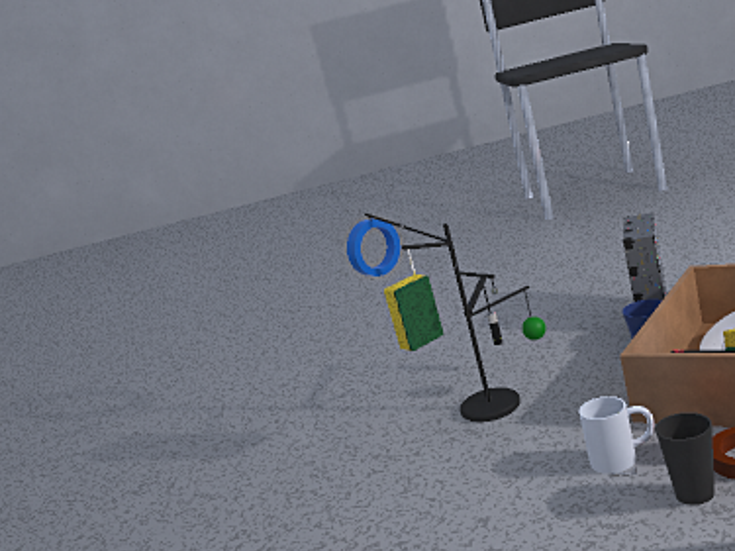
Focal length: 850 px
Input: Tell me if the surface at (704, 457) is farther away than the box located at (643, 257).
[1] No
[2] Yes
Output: [1]
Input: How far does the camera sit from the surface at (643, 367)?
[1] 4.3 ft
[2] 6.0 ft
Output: [1]
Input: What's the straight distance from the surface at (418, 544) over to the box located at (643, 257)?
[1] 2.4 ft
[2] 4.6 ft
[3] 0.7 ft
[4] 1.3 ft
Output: [1]
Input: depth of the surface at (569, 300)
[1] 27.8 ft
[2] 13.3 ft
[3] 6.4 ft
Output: [3]
